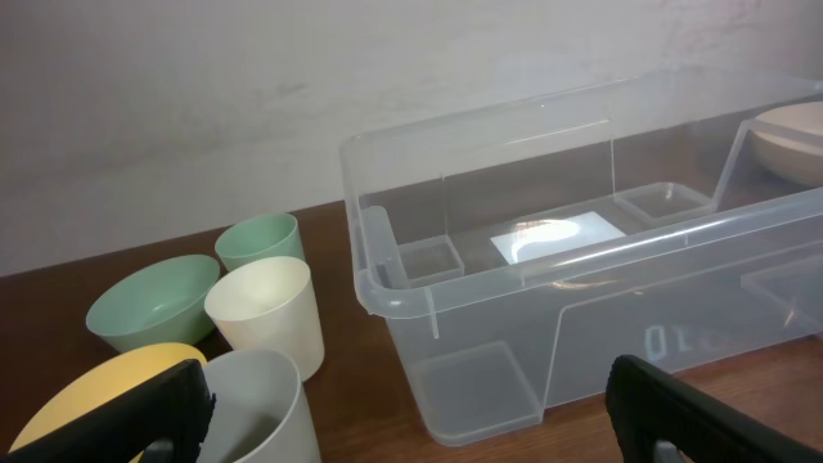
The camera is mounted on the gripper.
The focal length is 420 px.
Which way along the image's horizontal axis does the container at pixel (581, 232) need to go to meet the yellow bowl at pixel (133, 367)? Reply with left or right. Left.
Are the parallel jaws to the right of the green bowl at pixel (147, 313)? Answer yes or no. Yes.
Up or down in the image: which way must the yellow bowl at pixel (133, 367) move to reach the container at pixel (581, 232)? Up.
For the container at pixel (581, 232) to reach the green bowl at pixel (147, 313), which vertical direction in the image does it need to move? Down.
